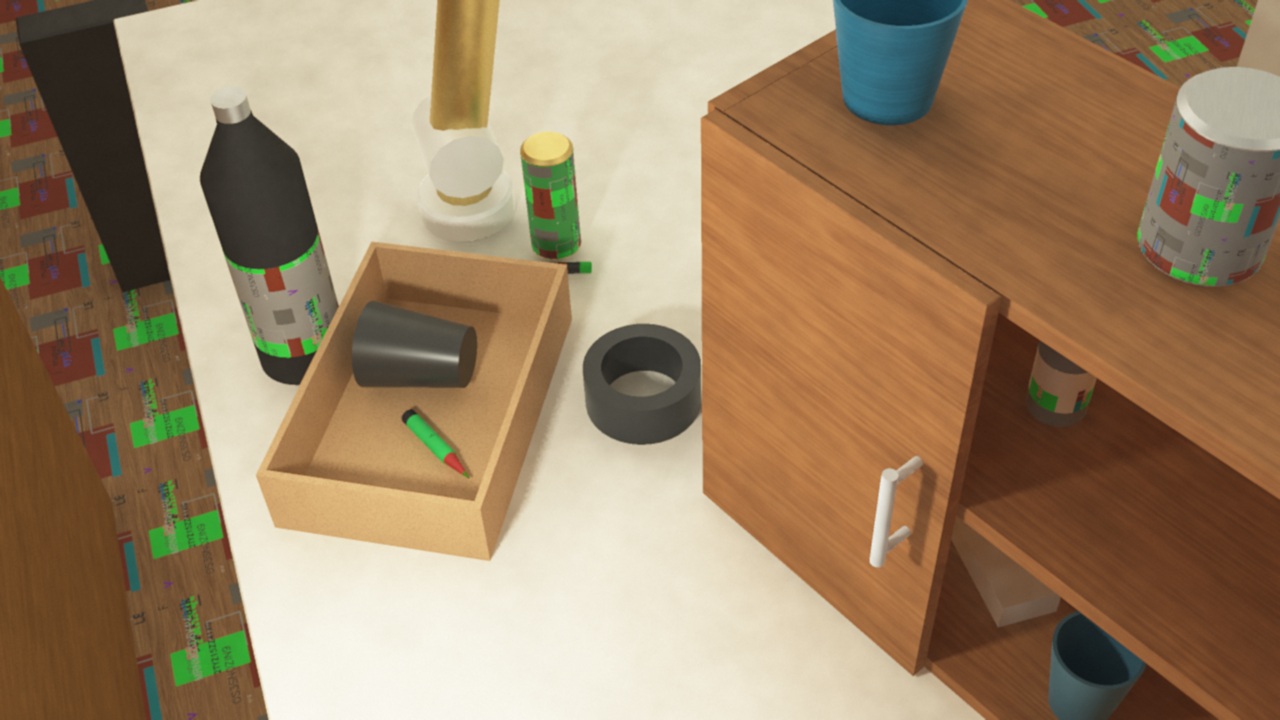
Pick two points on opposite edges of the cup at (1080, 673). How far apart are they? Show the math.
Physical size ≈ 6.6 cm
Endpoints: (1052, 652), (1119, 703)
Size in pixels = √((1119 − 1052)² + (703 − 652)²) = 84 px
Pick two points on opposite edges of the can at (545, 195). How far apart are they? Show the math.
Physical size ≈ 5.0 cm
Endpoints: (526, 197), (576, 193)
Size in pixels = √((576 − 526)² + (197 − 193)²) = 50 px
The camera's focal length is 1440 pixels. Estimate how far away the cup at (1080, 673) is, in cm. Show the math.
Distance from the camera = focal length × physical size ÷ size in pixels = 1440 × 6.6 ÷ 84 = 113.1 cm
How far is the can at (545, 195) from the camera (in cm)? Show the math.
Distance from the camera = focal length × physical size ÷ size in pixels = 1440 × 5.0 ÷ 50 = 144.0 cm
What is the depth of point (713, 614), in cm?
120.6
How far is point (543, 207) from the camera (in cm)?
145.3
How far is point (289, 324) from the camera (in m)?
1.341
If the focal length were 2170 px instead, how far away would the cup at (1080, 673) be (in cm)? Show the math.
Distance from the camera = focal length × physical size ÷ size in pixels = 2170 × 6.6 ÷ 84 = 170.5 cm
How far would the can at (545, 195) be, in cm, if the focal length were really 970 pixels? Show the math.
Distance from the camera = focal length × physical size ÷ size in pixels = 970 × 5.0 ÷ 50 = 97.0 cm
